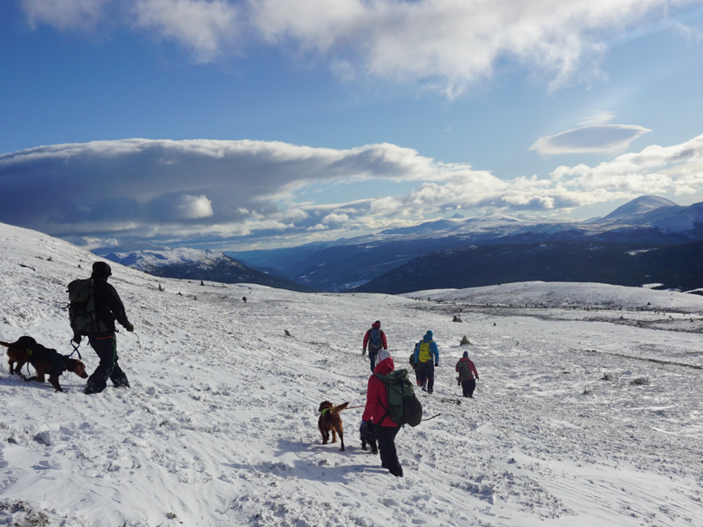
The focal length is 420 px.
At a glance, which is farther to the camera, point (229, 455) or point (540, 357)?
point (540, 357)

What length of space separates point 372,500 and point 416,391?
8.62 meters

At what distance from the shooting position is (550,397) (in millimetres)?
17186

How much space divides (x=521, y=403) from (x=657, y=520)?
8.12 m

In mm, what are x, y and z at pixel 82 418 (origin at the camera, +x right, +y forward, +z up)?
(-4425, 6601, -2560)

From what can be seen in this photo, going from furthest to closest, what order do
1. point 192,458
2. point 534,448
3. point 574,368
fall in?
point 574,368, point 534,448, point 192,458

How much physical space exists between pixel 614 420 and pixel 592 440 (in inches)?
146

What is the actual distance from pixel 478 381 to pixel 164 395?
561 inches

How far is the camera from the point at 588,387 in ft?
61.2

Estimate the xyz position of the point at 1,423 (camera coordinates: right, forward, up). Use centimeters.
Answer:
(-498, 564, -227)

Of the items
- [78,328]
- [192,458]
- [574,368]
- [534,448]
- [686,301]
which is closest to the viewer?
[192,458]

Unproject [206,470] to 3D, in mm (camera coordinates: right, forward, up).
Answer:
(-2127, 5981, -3048)

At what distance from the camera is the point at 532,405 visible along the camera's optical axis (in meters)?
15.2

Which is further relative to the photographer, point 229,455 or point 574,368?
point 574,368

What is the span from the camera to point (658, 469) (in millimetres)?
9799

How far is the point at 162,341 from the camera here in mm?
13856

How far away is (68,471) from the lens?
4.94m

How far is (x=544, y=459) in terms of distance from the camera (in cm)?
946

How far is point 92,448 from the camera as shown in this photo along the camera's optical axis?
569cm

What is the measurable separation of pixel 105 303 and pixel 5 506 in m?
4.38

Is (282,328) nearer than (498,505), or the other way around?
(498,505)

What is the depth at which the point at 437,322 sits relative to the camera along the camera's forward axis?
3642 cm

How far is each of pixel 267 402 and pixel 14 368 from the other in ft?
17.5
